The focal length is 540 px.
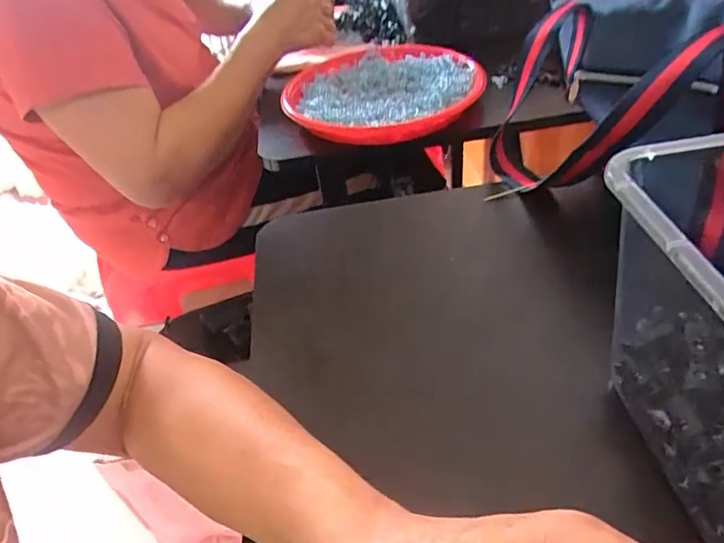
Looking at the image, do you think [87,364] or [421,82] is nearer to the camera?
[87,364]

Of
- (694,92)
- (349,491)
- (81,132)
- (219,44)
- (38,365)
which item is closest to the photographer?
(349,491)

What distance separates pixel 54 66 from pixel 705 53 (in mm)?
657

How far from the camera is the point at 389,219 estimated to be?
0.491m

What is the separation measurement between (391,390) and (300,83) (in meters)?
0.481

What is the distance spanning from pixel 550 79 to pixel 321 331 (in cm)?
46.7

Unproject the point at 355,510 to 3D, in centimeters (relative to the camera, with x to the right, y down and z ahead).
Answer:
(-0.3, 9.3, 20.9)

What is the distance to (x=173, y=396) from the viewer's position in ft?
1.020

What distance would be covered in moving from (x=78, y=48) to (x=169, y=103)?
118mm

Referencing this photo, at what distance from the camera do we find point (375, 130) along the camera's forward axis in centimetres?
58.0

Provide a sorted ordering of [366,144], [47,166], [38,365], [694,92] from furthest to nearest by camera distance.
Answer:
[47,166] > [366,144] > [694,92] > [38,365]

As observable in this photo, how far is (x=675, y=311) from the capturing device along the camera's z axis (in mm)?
311

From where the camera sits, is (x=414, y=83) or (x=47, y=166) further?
(x=47, y=166)

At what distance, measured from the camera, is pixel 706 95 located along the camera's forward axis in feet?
1.252

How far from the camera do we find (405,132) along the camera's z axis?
59.3 cm

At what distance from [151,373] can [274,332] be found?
101 millimetres

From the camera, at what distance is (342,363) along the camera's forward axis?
381 millimetres

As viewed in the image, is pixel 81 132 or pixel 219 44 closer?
pixel 81 132

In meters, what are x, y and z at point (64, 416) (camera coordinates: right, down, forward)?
(-0.161, 0.078, 0.290)

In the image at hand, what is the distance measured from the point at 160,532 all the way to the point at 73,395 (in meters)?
0.635

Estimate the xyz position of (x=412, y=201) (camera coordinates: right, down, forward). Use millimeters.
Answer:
(47, -65, 499)

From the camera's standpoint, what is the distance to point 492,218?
1.589 feet

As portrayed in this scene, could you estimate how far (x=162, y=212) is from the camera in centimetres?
84.8
